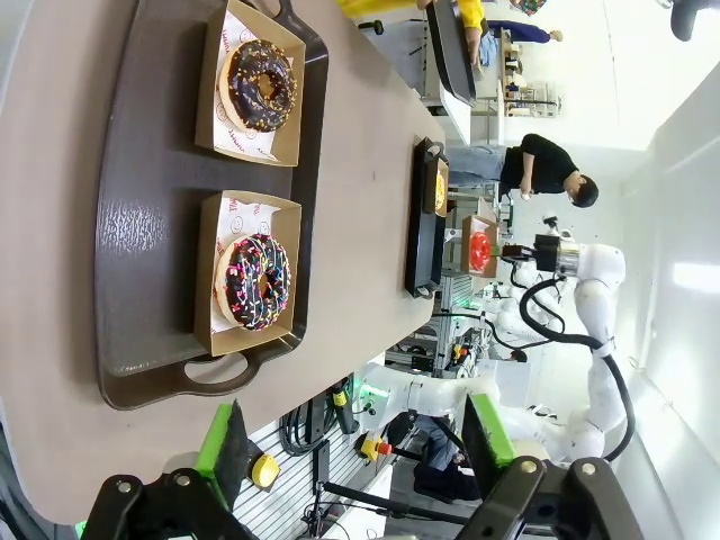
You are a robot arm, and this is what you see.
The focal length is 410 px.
The spot at (142, 290) lies at roughly 0.296m from the camera.
The 3D distance between the spot at (281, 318) and the spot at (464, 293) comes to 2.700m.
The spot at (397, 390) appears at a camera distance of 1.133m.
